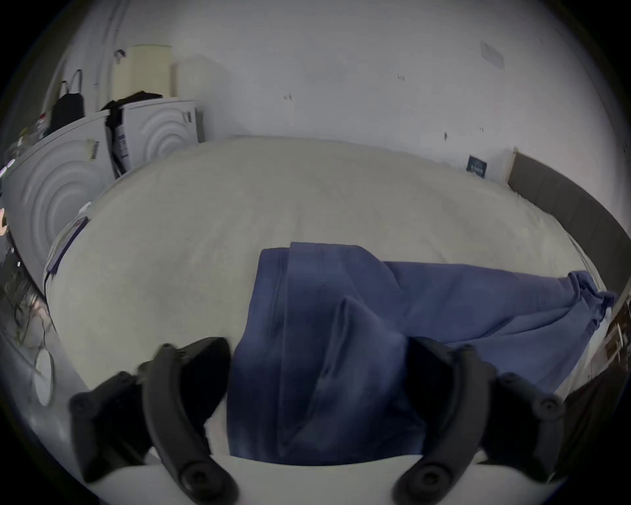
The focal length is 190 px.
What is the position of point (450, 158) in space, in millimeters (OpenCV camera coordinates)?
(877, -619, 913)

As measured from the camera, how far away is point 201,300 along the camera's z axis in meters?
0.110

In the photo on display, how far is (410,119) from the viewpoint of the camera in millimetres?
829

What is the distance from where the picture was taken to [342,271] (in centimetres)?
14.0

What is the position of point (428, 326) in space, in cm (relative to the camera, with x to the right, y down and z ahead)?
(8.9, 5.8, 12.4)

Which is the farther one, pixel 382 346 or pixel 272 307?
pixel 272 307

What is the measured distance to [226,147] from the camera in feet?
1.786

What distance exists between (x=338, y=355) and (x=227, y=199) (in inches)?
8.83

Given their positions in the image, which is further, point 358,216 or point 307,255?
point 358,216

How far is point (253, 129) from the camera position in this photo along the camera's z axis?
3.256ft

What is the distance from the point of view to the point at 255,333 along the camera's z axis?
4.56 inches

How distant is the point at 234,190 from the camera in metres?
0.246

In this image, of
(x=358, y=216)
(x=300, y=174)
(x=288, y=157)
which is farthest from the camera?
(x=288, y=157)

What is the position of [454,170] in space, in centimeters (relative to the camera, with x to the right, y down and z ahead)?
(53.9, -32.2, 55.4)

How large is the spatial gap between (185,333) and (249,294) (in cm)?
5.2

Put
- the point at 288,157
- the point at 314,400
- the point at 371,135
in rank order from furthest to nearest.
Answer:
the point at 371,135
the point at 288,157
the point at 314,400

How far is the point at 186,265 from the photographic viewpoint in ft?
0.439

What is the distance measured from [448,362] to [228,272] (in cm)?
15.4

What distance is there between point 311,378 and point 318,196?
0.202m

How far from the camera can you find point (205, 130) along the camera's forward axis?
995mm

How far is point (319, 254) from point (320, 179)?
180 millimetres

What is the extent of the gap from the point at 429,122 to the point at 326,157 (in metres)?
0.958
